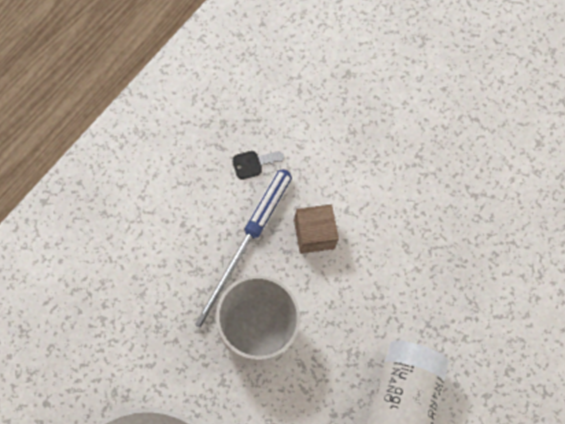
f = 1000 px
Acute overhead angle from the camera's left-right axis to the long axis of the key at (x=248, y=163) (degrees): 17
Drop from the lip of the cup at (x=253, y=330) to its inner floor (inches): 1.6
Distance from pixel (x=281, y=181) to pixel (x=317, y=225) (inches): 1.9
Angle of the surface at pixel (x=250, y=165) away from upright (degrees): 90
